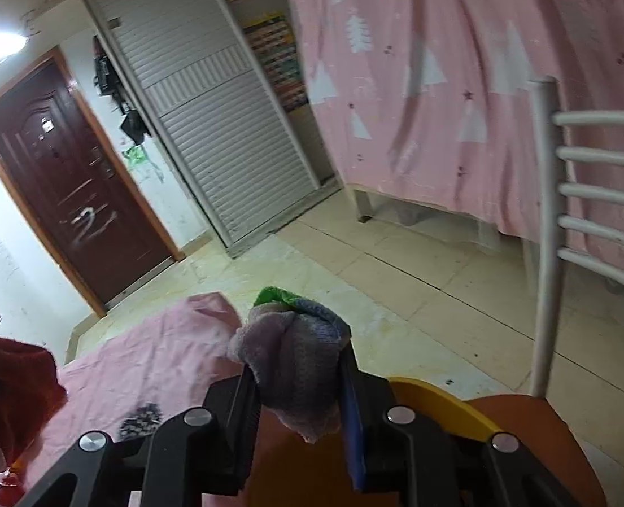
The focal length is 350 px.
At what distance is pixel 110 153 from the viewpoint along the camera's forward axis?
2.172m

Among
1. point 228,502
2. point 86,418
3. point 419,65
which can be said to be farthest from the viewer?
point 419,65

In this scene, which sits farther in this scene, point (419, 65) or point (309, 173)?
point (309, 173)

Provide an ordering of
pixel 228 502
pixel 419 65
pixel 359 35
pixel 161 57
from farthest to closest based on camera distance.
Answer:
pixel 161 57
pixel 359 35
pixel 419 65
pixel 228 502

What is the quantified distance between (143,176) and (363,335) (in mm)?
2017

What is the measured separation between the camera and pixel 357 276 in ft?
5.179

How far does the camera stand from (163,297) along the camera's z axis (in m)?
2.246

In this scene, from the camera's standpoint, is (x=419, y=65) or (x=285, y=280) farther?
(x=285, y=280)

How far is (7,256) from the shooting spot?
1.862m

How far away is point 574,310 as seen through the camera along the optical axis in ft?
2.968

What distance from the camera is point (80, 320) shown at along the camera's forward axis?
7.793ft

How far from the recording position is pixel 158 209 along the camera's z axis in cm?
248.5

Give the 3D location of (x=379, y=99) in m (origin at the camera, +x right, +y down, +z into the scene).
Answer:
(0.276, -0.621, 1.283)

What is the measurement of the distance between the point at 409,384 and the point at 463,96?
1.011 m

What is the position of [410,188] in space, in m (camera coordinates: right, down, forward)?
(0.412, -0.270, 1.391)

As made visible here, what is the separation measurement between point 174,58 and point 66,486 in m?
2.185

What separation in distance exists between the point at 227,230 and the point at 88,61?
1.691 metres

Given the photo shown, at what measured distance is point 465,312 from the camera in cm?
114.1

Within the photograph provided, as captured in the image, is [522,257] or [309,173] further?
[309,173]

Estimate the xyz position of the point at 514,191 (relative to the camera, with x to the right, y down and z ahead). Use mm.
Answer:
(626, -197, 933)

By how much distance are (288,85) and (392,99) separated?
1.135m

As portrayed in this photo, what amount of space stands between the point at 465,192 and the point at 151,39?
186.5cm

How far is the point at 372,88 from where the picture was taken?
128.5cm
